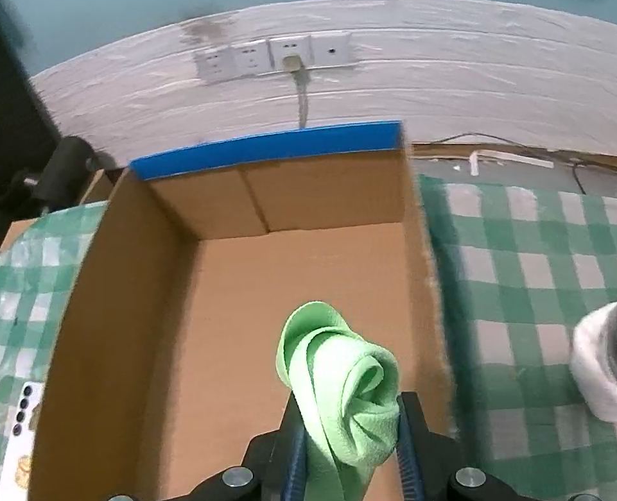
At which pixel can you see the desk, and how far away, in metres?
[546, 266], 0.301 metres

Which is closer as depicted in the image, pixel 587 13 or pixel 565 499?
pixel 565 499

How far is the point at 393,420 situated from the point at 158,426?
0.799ft

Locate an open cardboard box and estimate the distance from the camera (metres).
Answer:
[147, 317], 0.314 metres

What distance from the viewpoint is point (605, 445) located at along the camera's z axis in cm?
20.6

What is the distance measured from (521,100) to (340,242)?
70.3 centimetres

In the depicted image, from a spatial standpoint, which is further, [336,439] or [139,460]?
[139,460]

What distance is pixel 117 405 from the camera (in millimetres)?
252

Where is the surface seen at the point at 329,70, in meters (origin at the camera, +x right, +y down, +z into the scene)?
(0.037, -0.389, 0.785)

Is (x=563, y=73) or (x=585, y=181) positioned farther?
(x=585, y=181)

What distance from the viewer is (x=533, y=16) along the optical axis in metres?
0.591

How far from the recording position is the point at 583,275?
293 mm

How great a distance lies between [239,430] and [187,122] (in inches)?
33.14

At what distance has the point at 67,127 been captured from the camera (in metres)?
0.930

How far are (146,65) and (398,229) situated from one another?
2.510 feet

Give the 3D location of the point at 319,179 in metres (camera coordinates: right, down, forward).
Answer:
(0.008, -0.056, 0.308)

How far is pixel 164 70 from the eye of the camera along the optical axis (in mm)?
803

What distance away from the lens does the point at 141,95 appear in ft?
2.818

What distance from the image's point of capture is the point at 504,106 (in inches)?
30.86
